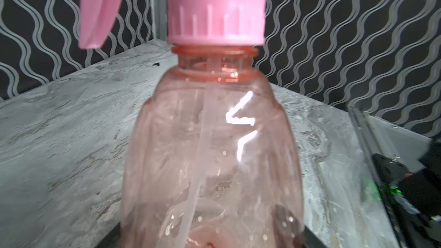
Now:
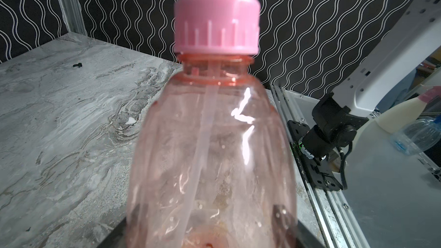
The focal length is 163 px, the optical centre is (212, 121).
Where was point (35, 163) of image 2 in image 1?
[113, 138]
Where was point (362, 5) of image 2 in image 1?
out of view
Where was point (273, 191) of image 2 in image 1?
moved
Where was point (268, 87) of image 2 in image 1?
[345, 108]
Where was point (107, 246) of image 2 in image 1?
on the gripper
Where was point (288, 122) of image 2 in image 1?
[373, 155]
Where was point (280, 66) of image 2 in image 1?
[366, 85]
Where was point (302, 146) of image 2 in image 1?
[397, 191]
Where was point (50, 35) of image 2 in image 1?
[141, 40]
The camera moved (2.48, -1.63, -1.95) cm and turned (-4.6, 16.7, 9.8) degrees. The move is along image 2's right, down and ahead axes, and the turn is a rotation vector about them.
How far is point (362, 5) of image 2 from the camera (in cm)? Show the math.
Match in image 1: out of view, so can't triangulate
Depth by eye ≈ 45.7 cm
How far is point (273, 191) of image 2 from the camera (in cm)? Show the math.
Match in image 1: it moved, so can't triangulate
Depth by eye ≈ 7.9 cm
